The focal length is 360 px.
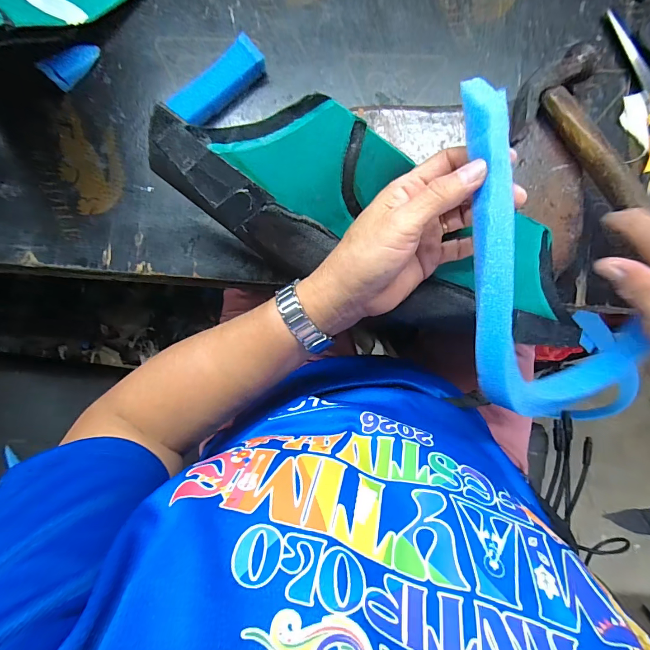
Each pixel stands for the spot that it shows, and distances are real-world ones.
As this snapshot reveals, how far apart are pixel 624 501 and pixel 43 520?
140.4 centimetres

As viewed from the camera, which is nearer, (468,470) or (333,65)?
(468,470)

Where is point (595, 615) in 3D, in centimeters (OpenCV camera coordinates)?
(12.4, 13.4, 16.5)

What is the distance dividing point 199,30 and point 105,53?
8.3 centimetres

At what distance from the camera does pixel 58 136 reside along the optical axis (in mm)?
311

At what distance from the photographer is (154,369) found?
0.28 meters

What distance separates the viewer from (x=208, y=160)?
21.3 centimetres

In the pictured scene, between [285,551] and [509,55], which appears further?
[509,55]

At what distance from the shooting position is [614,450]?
42.45 inches

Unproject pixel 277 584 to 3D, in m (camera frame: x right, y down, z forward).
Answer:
(-0.021, 0.112, 0.155)

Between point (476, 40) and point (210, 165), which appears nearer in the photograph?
point (210, 165)

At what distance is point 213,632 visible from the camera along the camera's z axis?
13.7 cm

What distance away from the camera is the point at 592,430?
110.2 centimetres

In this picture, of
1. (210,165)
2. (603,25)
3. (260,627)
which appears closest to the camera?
(260,627)

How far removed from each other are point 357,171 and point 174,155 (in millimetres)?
116

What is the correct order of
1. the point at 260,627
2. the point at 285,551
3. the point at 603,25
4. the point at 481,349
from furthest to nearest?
the point at 603,25 → the point at 481,349 → the point at 285,551 → the point at 260,627

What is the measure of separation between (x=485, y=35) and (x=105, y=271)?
1.299 ft

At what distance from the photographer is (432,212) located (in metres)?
0.22

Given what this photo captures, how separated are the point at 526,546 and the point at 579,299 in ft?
0.76

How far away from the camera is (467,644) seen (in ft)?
0.48

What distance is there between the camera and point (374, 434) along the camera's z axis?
233 mm

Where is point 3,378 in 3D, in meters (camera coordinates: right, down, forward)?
(-0.497, 0.083, 0.556)

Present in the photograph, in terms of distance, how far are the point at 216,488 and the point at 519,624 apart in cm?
15.1
